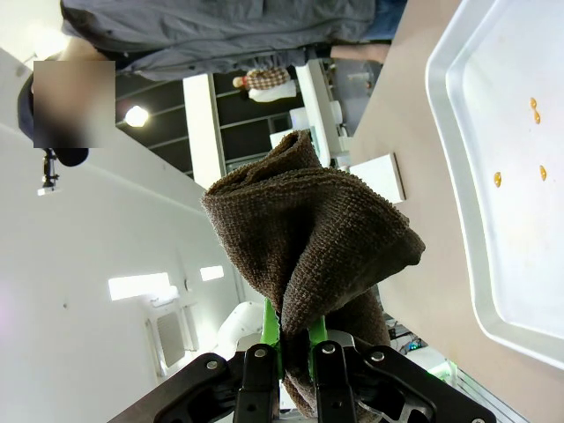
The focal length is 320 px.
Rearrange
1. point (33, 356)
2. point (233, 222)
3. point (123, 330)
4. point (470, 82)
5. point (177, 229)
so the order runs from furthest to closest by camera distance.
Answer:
point (177, 229) → point (123, 330) → point (33, 356) → point (470, 82) → point (233, 222)

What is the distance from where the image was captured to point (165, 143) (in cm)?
591.8

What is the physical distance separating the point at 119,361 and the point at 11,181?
150.0cm

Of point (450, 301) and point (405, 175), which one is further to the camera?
point (405, 175)

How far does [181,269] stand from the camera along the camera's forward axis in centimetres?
364.1

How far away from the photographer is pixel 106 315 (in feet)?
6.77

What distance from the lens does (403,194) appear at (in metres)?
0.66

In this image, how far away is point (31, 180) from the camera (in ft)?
5.13

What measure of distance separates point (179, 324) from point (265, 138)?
4.21 meters

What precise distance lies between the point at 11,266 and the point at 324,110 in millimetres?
2108

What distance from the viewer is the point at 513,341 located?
0.874 ft

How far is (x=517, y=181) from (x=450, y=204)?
0.18 m

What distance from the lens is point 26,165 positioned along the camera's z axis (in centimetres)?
153.7

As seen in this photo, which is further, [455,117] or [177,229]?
[177,229]

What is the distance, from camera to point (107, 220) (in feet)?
7.79

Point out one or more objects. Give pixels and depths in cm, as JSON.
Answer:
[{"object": "cloth", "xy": [307, 238], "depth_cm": 11.9}]

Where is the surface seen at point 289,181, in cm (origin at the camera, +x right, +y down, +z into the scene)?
(0.3, -1.3, 11.3)

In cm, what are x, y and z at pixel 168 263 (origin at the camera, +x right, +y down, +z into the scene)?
(-124.1, 49.4, 335.7)
